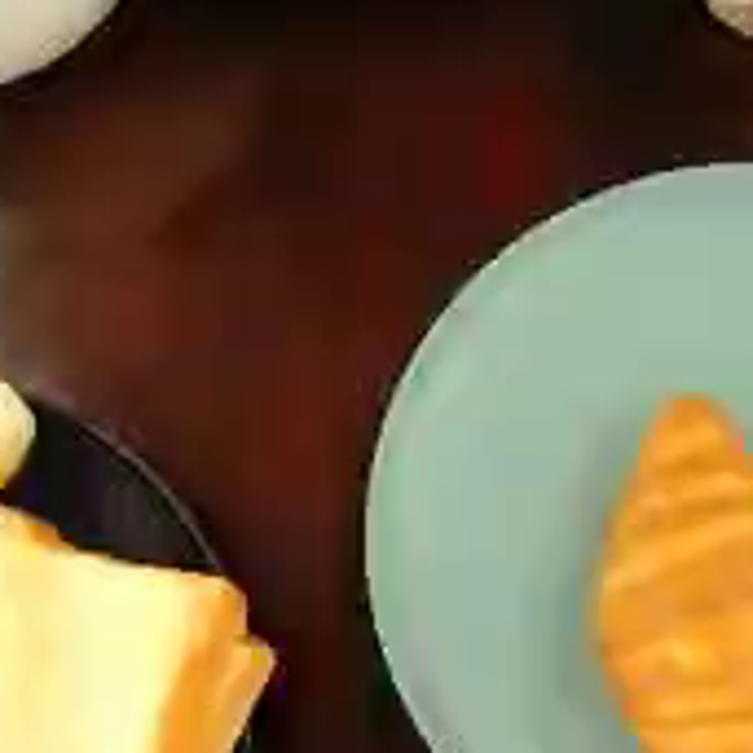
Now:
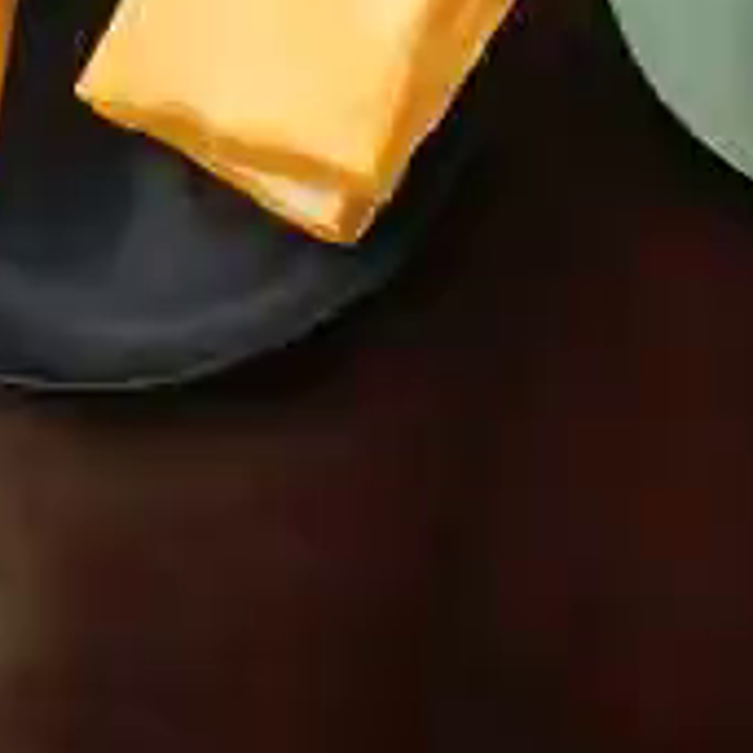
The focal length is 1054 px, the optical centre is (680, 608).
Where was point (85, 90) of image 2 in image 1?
out of view
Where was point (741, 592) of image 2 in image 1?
out of view
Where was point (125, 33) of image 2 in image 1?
out of view
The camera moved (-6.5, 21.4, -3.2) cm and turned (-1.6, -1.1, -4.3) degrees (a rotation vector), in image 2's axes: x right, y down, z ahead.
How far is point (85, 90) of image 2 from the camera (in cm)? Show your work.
Same point in image 1: out of view, so can't triangulate
Estimated depth: about 34.6 cm
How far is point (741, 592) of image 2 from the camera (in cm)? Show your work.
Same point in image 1: out of view, so can't triangulate
Estimated depth: about 35.1 cm
